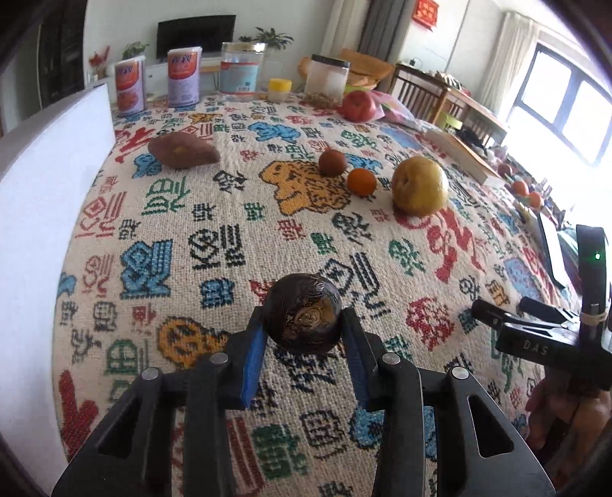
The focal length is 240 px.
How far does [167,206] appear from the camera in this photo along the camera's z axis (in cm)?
18.0

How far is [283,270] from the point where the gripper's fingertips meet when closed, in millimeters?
41

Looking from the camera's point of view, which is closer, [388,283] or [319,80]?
[388,283]

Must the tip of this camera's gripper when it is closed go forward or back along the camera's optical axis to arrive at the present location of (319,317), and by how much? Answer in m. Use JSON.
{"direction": "back", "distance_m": 0.030}

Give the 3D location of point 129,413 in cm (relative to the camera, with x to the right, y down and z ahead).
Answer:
(-5.2, 4.8, 4.3)

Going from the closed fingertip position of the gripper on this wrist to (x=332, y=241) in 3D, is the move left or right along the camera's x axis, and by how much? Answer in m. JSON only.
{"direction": "right", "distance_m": 0.024}

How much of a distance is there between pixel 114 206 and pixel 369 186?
0.834 ft

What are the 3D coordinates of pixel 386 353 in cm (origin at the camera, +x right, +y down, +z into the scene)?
(3.0, 3.6, 7.6)

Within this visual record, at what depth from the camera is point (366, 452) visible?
94 millimetres

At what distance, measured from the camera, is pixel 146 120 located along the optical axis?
0.293m

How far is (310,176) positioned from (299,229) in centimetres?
8.5

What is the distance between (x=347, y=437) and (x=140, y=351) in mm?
128

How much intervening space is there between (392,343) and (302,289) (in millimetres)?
83

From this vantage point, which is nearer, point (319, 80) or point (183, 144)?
point (183, 144)

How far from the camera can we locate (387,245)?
19.9cm

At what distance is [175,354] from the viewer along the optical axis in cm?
11.2

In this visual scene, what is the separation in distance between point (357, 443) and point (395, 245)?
16.3 centimetres

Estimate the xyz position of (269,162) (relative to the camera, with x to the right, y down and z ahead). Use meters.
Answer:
(-0.037, -0.100, 0.246)

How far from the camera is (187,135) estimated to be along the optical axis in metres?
0.199

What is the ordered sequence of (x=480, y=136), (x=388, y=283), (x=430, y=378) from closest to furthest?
(x=430, y=378)
(x=388, y=283)
(x=480, y=136)

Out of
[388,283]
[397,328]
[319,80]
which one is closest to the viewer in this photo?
[397,328]

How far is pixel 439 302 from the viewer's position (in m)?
0.170

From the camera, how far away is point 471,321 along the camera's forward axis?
0.163 metres

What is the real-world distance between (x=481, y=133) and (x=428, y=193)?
10.609ft

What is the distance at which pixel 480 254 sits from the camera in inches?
8.82

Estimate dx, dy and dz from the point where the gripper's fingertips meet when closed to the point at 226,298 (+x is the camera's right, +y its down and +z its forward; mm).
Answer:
(-48, -7, 10)

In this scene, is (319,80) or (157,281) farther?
(319,80)
